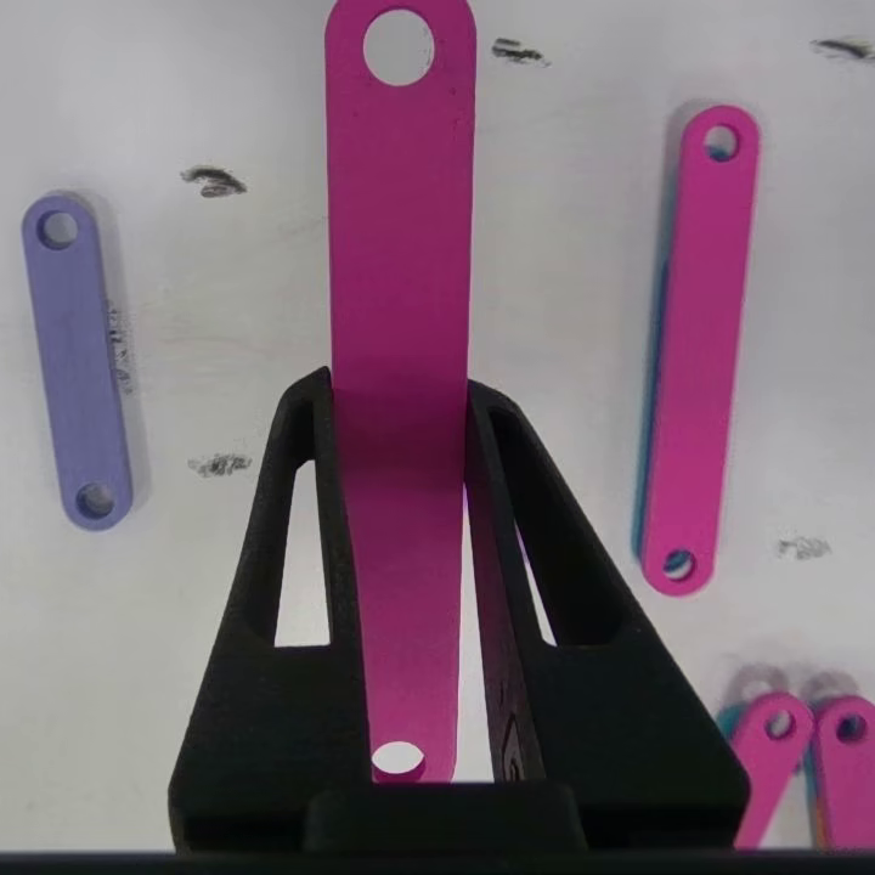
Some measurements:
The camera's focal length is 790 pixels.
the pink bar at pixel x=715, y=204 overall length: 13.1 cm
